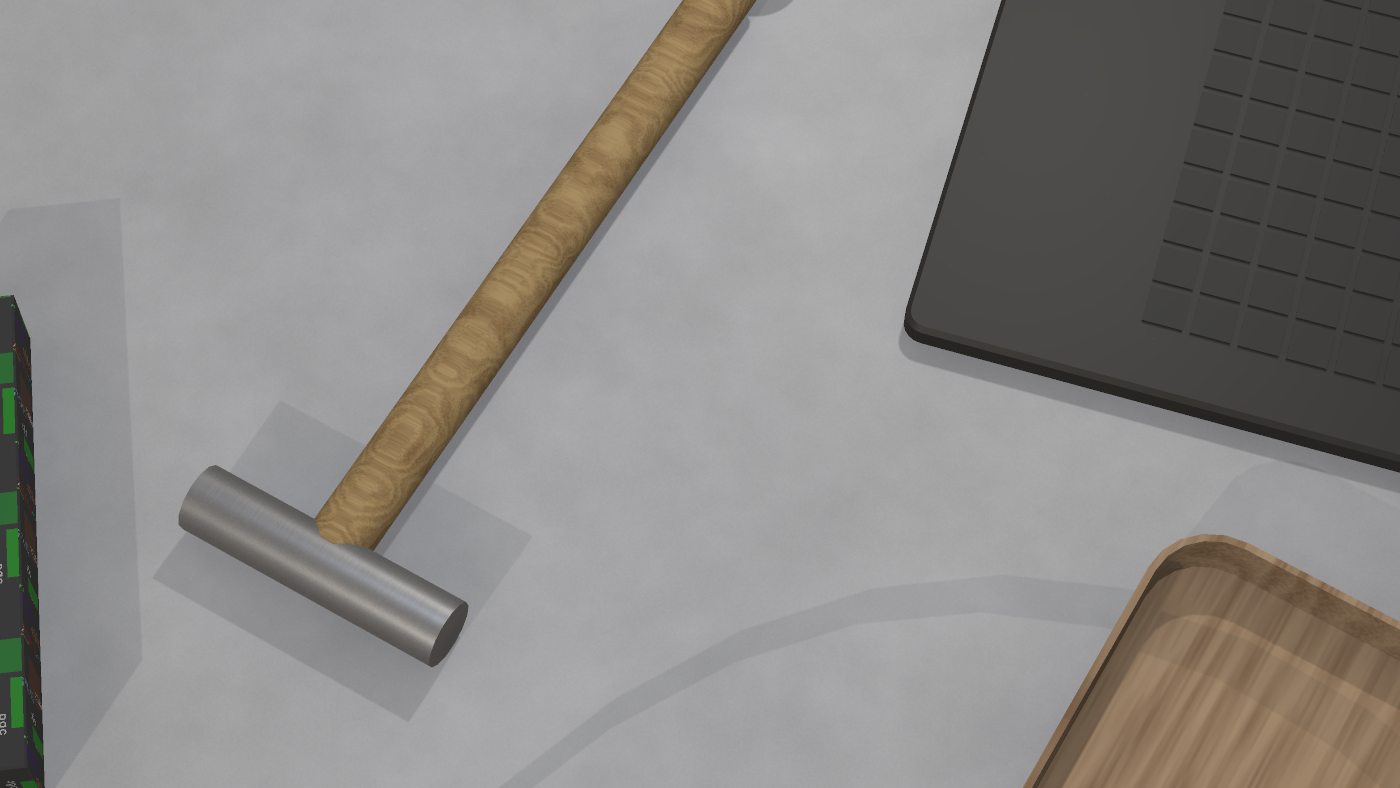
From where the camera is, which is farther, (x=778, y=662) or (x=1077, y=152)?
(x=1077, y=152)

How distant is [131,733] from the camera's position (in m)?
1.067

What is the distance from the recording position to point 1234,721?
107.3 cm

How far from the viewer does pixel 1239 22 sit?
120.6cm

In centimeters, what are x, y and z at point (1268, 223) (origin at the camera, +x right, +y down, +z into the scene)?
(22.5, -6.7, 116.1)

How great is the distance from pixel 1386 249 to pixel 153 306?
48.5 cm

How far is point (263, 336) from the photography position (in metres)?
1.144

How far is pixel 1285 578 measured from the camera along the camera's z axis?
1082 mm

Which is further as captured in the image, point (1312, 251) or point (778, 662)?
point (1312, 251)

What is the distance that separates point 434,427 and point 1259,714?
32.3cm

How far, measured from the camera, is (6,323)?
3.622ft

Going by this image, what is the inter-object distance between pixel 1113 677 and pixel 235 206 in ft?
1.288

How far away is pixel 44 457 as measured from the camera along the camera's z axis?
1.118 meters

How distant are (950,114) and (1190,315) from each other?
0.439ft

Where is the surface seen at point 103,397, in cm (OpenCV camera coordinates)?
(-23.0, 0.1, 113.1)

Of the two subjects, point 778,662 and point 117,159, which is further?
point 117,159

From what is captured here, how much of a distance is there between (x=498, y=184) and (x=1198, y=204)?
10.98 inches

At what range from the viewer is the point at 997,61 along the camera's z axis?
47.09 inches

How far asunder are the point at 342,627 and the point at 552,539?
0.085m

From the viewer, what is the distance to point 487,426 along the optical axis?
1128 millimetres

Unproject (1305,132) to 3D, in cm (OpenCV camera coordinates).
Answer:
(24.4, -10.5, 118.1)
